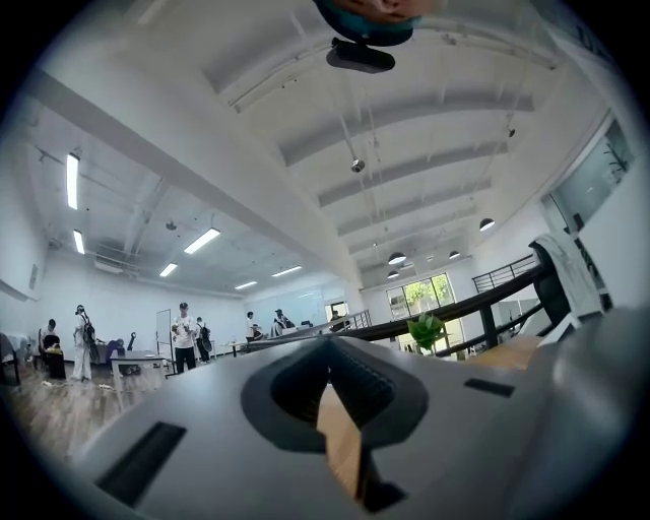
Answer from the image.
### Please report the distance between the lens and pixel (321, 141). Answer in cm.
211 centimeters

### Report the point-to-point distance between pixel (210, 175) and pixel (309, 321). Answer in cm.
529 centimeters

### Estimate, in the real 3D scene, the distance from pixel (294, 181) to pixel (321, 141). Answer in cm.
83 centimeters

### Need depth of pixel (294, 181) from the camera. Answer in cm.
256 centimeters

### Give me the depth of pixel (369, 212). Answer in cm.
413 centimeters

